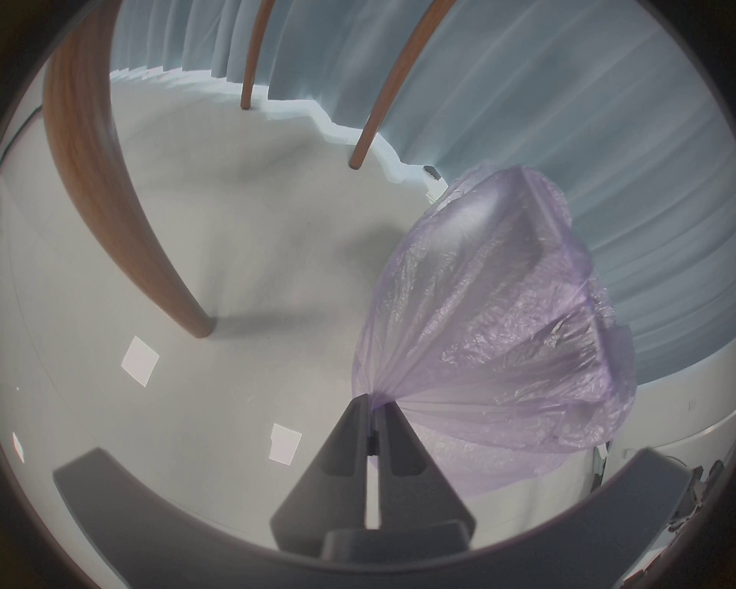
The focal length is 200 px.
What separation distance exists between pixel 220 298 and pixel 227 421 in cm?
15.9

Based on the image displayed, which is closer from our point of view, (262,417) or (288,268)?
(262,417)

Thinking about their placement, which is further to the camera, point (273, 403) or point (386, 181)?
point (386, 181)

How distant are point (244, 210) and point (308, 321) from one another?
21.2cm

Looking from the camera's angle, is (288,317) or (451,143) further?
(451,143)

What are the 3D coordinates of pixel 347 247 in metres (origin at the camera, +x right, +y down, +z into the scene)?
(-0.033, -0.081, 0.331)

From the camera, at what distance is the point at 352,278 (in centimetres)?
31.3

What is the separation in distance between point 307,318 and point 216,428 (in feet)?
0.63

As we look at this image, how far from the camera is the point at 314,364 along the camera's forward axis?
0.820 feet

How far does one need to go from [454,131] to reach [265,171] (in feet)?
1.54

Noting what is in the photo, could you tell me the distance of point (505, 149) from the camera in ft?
1.22

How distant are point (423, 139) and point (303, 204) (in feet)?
1.18

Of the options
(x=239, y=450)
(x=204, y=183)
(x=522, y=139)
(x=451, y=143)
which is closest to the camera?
(x=239, y=450)

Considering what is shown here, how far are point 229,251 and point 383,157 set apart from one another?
0.48 metres

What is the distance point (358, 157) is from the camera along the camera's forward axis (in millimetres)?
389

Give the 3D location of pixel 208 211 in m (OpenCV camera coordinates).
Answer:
(-0.259, -0.136, 0.257)

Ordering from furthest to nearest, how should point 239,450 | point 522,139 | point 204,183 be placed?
point 522,139, point 204,183, point 239,450

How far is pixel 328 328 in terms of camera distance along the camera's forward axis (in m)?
0.27

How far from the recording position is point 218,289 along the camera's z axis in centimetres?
22.8

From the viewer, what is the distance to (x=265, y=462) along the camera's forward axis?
0.628ft

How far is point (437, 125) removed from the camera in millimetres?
384

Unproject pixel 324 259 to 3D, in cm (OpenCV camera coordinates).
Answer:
(-6.7, -5.6, 30.5)

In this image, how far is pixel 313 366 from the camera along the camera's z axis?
0.817ft
